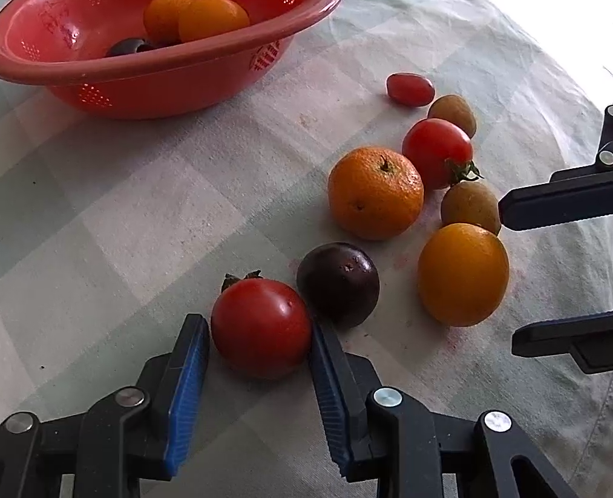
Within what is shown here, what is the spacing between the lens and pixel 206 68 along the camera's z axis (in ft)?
0.415

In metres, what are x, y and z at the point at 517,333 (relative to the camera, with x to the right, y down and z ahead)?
(0.065, 0.026, 0.098)

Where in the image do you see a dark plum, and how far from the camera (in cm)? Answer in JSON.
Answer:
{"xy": [338, 284], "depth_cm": 11.8}

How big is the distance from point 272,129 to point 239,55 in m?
0.047

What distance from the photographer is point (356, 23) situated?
0.757 feet

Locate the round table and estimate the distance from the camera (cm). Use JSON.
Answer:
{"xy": [24, 219], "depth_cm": 13.3}

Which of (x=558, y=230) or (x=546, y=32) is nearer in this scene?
(x=558, y=230)

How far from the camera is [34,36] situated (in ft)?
0.480

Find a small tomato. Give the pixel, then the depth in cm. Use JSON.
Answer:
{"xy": [411, 89], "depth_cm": 18.5}

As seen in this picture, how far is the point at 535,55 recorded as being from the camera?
0.259m

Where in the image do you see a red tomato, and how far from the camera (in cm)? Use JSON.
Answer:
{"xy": [261, 328], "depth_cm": 10.3}

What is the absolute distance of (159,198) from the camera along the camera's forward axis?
0.148 meters

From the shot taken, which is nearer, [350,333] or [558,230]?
[350,333]

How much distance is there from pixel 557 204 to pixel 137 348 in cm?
15.6

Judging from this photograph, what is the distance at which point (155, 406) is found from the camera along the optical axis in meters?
0.074

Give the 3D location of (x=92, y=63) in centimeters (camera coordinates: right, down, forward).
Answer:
(-7.0, -6.2, 9.9)

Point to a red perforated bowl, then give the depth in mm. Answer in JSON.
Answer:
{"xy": [122, 89], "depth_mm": 123}

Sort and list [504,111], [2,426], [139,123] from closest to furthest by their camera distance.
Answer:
[2,426], [139,123], [504,111]

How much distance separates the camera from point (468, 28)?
257 mm

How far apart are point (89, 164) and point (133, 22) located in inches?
5.11

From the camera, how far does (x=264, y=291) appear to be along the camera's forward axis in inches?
4.29

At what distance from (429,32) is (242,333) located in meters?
0.259
